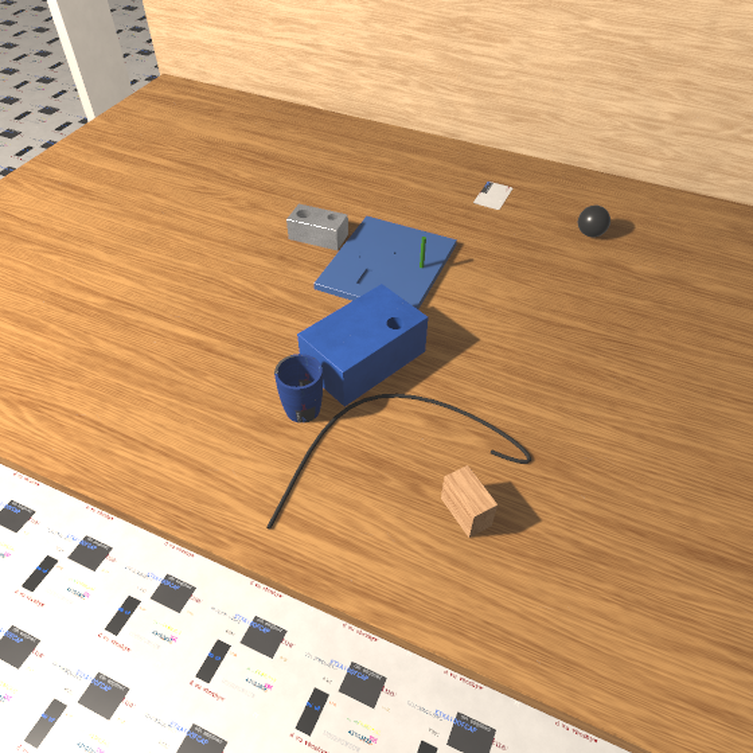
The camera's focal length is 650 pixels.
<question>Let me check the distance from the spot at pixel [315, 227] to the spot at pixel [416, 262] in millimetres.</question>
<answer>190</answer>
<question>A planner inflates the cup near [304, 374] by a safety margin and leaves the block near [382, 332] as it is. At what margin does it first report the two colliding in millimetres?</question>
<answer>15</answer>
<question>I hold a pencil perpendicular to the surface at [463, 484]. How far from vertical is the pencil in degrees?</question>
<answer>0</answer>
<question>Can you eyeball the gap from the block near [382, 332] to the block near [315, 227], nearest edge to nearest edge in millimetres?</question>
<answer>192</answer>
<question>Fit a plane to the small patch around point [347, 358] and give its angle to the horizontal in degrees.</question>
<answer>1</answer>
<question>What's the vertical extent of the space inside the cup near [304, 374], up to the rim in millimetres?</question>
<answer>74</answer>
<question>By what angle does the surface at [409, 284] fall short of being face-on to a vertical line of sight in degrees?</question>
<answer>0</answer>
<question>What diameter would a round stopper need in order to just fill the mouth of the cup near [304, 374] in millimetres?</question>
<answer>55</answer>
